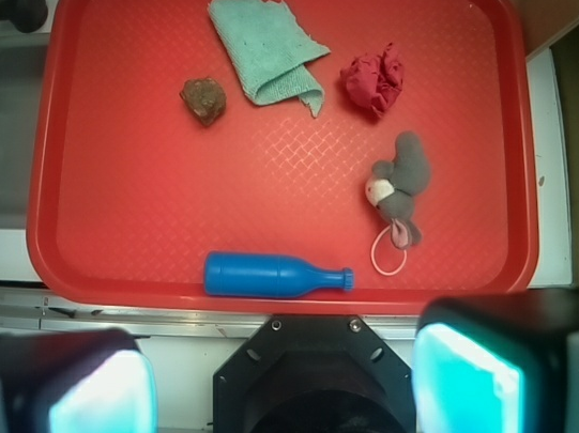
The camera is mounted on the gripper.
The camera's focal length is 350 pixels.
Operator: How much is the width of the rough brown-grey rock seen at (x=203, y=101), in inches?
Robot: 1.3 inches
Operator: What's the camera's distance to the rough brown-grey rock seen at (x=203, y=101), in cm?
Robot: 25.5 centimeters
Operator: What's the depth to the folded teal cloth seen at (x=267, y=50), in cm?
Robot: 27.2 centimeters
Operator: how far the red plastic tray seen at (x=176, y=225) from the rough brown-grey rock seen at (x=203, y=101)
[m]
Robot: 0.096 meters
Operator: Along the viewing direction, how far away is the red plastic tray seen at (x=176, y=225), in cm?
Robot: 27.4 centimeters
